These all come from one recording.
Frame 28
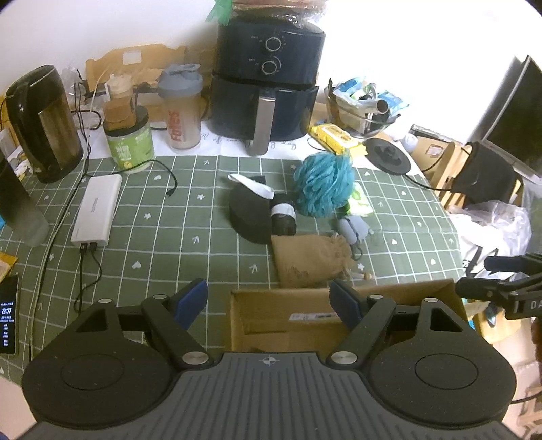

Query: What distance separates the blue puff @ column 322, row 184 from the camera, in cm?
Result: Approximately 40.8 centimetres.
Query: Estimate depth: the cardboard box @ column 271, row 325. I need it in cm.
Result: I'd say 27.9 centimetres.
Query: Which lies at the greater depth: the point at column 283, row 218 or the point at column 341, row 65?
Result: The point at column 341, row 65 is further away.
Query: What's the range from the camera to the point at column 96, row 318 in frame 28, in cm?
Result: It's roughly 7.6 centimetres from the lens.
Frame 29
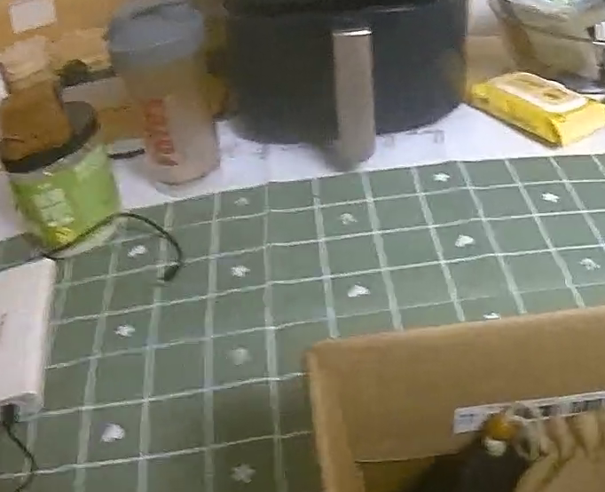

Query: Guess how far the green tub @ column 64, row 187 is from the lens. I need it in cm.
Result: The camera is 57.5 centimetres from the green tub @ column 64, row 187.
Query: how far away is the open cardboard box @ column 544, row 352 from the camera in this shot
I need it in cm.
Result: It's 26.9 centimetres away.
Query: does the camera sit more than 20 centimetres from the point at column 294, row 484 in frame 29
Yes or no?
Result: yes
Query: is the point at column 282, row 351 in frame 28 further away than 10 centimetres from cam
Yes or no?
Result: yes
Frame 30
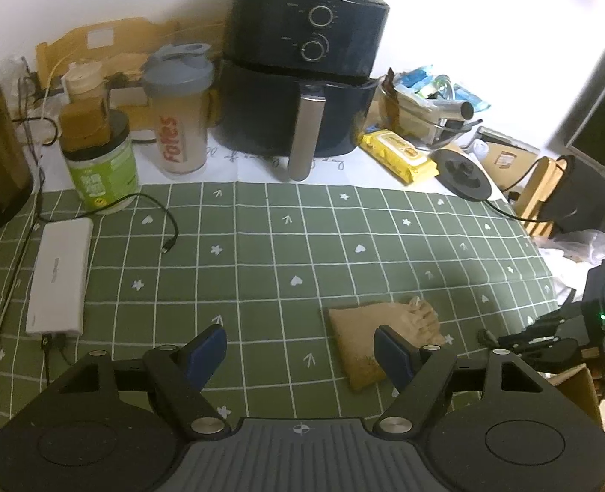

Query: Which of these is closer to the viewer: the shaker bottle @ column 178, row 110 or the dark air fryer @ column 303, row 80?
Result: The shaker bottle, I think.
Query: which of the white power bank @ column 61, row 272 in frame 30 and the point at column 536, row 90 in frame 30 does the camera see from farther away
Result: My answer is the point at column 536, row 90 in frame 30.
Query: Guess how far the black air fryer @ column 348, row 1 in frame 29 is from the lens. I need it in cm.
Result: About 62.3 centimetres.
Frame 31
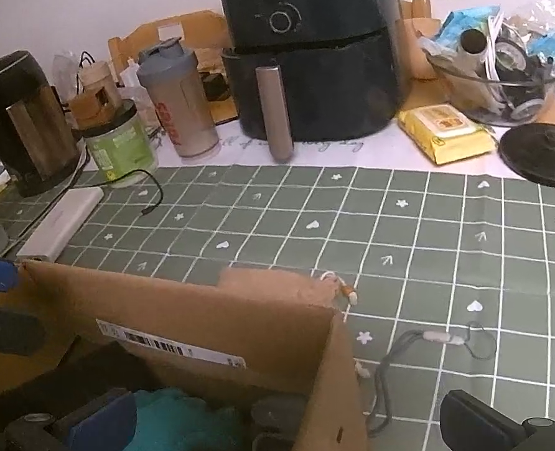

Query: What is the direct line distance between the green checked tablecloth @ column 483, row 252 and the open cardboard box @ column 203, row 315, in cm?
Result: That's roughly 31.7 centimetres.
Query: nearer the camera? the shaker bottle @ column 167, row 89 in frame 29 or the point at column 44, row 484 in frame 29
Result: The point at column 44, row 484 in frame 29 is nearer the lens.
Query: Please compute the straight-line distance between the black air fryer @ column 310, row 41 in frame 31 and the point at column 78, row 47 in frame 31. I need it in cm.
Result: Around 93.0 centimetres, point to point.
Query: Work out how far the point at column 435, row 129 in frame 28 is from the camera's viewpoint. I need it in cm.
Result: About 93.5 centimetres.
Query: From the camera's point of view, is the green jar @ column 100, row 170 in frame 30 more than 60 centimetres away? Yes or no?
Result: no
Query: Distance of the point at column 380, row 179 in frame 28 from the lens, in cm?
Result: It's about 58.5 centimetres away.
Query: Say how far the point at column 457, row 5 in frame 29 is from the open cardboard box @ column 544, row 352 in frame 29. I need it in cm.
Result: Looks like 47.3 centimetres.
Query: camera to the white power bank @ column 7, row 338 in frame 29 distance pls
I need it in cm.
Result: 51.5 centimetres, roughly.
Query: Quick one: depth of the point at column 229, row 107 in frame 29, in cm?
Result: 79.7 centimetres, roughly.
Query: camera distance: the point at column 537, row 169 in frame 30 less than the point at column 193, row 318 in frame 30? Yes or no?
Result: no
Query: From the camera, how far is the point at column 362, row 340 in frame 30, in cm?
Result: Roughly 33.4 centimetres from the viewpoint.
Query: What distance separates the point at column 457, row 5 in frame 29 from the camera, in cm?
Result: I'd estimate 63.6 centimetres.
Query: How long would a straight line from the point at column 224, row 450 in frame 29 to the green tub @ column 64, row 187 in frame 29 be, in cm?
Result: Around 29.3 centimetres, point to point.
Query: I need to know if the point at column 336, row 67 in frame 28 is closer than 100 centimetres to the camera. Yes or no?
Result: yes
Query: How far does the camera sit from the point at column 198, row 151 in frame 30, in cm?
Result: Looks like 43.0 centimetres.
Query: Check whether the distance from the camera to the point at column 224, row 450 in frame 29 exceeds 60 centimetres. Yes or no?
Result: no
